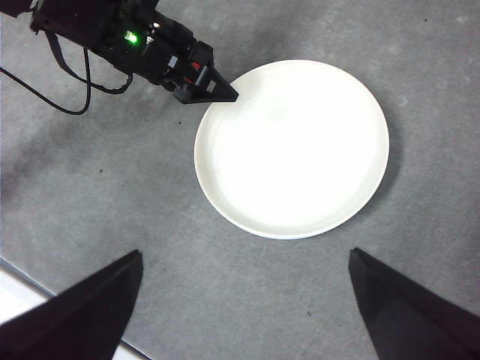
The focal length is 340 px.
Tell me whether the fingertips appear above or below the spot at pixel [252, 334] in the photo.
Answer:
The fingertips appear above the spot at pixel [252, 334] in the photo.
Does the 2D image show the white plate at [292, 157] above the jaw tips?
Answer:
Yes.
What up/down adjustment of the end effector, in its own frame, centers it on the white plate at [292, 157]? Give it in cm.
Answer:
Shift 4.5 cm down.
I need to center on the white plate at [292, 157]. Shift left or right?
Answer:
Confirmed: right.
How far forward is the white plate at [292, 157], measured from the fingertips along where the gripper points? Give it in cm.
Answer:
Roughly 26.8 cm ahead of the tips.
